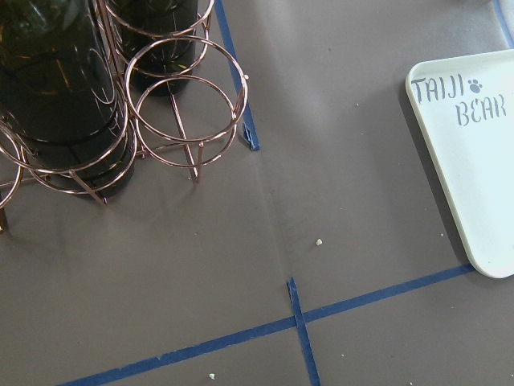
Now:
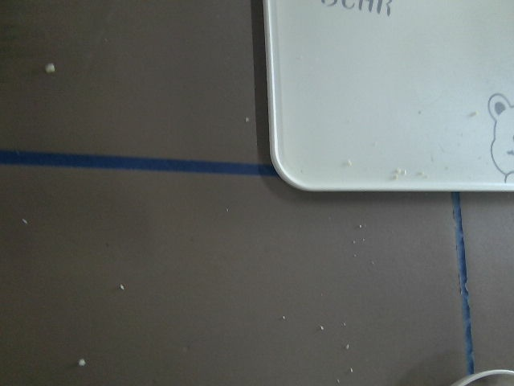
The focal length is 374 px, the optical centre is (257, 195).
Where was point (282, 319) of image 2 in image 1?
[509, 374]
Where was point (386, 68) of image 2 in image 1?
out of view
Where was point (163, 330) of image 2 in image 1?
out of view
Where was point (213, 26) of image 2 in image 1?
[399, 173]
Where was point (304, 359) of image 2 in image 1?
out of view
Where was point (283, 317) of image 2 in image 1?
[510, 372]
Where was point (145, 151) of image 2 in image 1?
[390, 281]
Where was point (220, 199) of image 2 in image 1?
[445, 299]
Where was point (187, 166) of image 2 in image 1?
[418, 282]
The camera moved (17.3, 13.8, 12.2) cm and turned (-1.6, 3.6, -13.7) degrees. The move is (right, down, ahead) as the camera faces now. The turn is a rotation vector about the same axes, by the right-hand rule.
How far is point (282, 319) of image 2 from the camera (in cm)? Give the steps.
Same point in image 1: (509, 374)
Lens distortion: small
Without the rotation = (509, 374) rotated by (1.6, -3.6, 13.7) degrees = (428, 404)
Shift in x = 428 - 282 = 146 px
Pixels from centre = 428 - 257 = 171 px
Depth = (focal length * move right - pixels from centre * move ahead) / shift = (374 * 17.3 - 171 * 12.2) / 146 = (6470.2 - 2086.2) / 146 = 4384 / 146 = 30.0 cm
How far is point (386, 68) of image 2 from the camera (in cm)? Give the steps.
Same point in image 1: out of view, so can't triangulate
Estimated depth: about 35.7 cm
